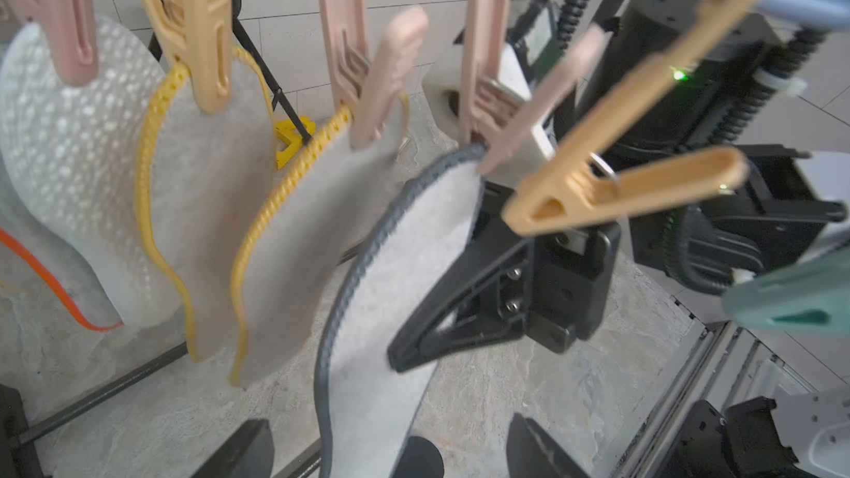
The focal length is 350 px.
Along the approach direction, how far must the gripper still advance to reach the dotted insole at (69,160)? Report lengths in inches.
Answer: around 2.6 in
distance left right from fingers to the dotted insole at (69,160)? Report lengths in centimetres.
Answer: left 12.2 cm
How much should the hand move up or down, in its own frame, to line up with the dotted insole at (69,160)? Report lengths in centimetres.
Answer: up 5.2 cm
